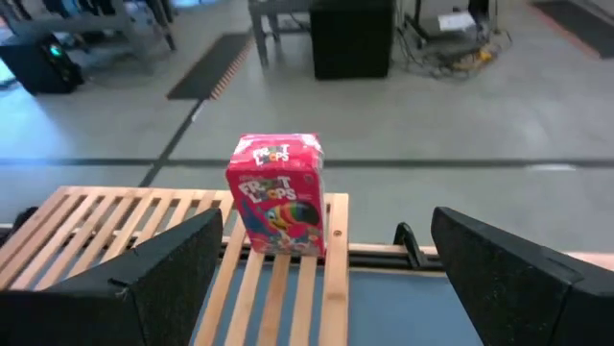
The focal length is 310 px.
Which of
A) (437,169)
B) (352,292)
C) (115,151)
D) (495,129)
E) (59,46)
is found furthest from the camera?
(59,46)

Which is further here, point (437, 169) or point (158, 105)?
point (158, 105)

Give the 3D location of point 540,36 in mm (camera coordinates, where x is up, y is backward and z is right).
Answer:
(1180, -2729, 2080)

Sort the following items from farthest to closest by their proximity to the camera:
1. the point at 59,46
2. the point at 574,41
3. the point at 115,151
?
the point at 59,46
the point at 574,41
the point at 115,151

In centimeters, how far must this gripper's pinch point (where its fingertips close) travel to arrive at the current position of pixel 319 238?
18.8

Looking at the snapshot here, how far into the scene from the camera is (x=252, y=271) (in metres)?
0.310

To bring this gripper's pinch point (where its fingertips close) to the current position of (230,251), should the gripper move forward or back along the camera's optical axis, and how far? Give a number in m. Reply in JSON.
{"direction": "forward", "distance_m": 0.221}

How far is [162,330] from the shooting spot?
0.071 m

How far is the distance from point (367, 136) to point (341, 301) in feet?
6.063

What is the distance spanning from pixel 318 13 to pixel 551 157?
175.4cm

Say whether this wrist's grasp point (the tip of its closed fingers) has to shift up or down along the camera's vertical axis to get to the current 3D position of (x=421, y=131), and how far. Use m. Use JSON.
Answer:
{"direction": "up", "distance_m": 0.273}

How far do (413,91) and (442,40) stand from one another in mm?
892

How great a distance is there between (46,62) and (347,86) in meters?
2.630

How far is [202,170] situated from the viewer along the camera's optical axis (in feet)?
6.464

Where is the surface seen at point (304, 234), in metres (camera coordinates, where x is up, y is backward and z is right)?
(-0.060, -0.289, 0.000)

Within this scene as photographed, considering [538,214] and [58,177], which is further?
[58,177]

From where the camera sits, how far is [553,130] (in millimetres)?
1876

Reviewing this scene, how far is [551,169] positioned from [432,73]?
3.981 ft

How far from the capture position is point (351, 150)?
78.00 inches

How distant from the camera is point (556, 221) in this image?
142.8cm

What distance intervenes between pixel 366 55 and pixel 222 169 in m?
1.433

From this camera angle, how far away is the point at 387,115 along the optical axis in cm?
220.0

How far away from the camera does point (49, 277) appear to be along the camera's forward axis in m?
0.330

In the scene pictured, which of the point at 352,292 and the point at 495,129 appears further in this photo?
the point at 495,129

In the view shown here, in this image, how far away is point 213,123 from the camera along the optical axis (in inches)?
92.78

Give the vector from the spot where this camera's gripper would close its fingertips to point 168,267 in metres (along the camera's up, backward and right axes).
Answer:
(-0.004, 0.037, -0.042)

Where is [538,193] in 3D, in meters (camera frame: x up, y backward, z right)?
(-0.117, -1.554, 1.174)
